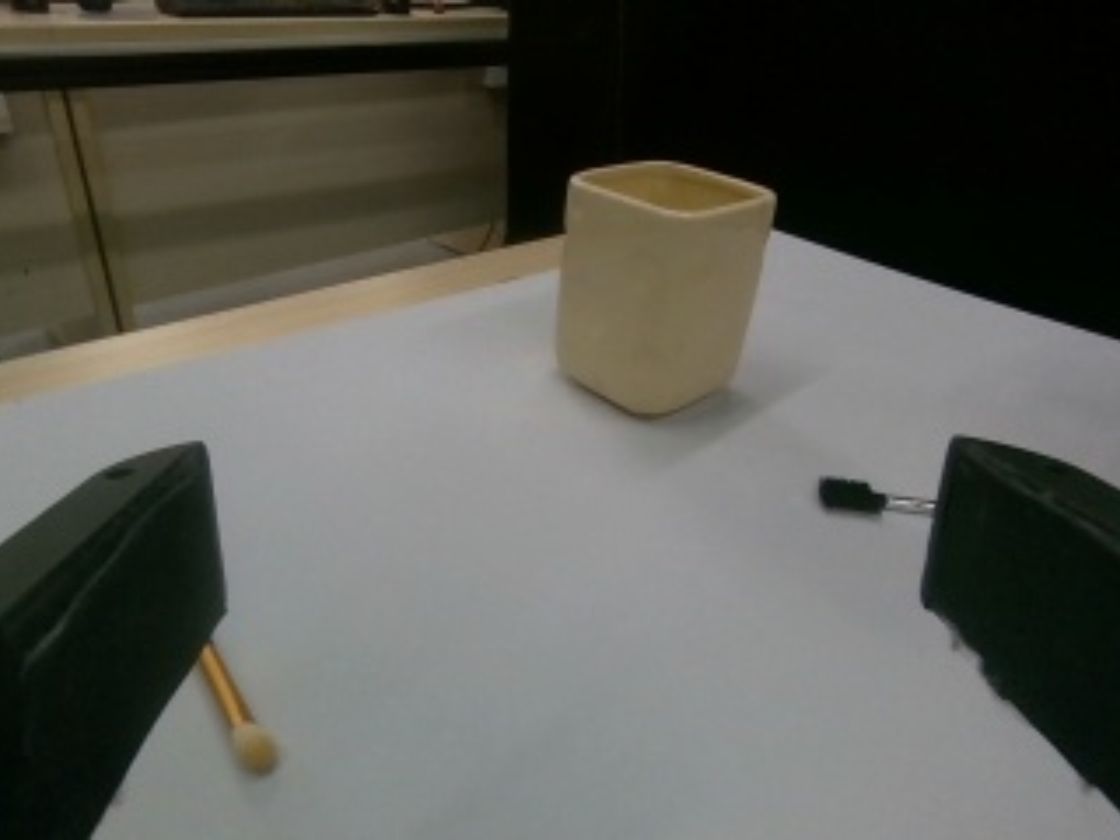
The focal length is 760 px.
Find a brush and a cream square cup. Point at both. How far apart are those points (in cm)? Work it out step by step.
Brush: pixel (845, 495), depth ≈ 34.2 cm
Cream square cup: pixel (670, 222), depth ≈ 33.7 cm
Gap in the image plane ≈ 14.6 cm
Depth gap = 34.2 - 33.7 = 0.5 cm
Distance = sqrt(gap in the image plane^2 + depth gap^2) = sqrt(14.6^2 + 0.5^2) = 14.6 cm
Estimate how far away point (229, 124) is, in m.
1.456
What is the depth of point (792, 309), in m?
0.531
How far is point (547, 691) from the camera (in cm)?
24.9
